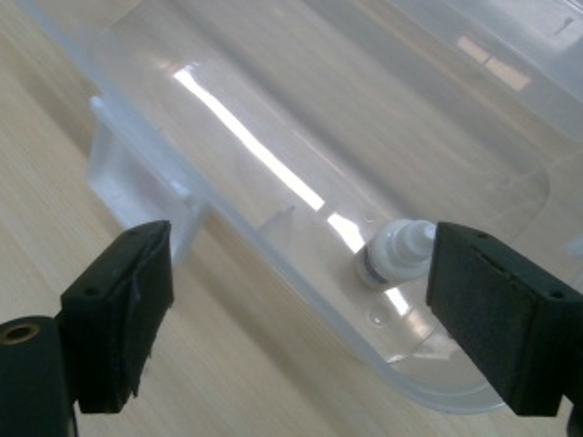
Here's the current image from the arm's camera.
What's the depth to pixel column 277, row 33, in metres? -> 0.284 metres
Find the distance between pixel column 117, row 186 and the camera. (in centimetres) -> 19.7 centimetres
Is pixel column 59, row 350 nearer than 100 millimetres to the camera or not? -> Yes
